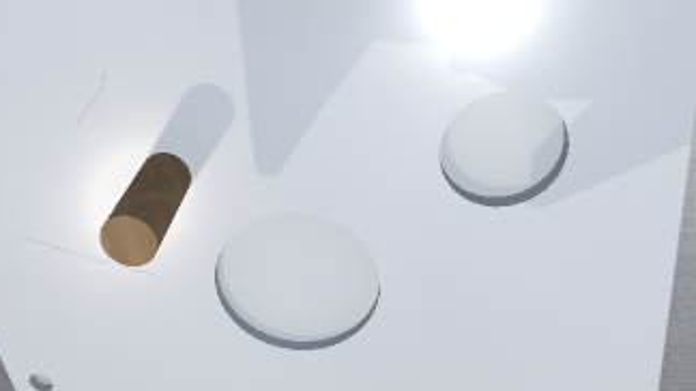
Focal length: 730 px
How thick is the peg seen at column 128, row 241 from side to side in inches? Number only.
0.5
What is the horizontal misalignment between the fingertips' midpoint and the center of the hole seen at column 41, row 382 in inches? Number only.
3.6
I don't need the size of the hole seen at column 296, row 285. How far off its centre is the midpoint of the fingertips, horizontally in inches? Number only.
0.2
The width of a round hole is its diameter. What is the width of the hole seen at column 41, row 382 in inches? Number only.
0.3
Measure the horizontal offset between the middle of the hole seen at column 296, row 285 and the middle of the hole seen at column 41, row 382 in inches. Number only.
3.4
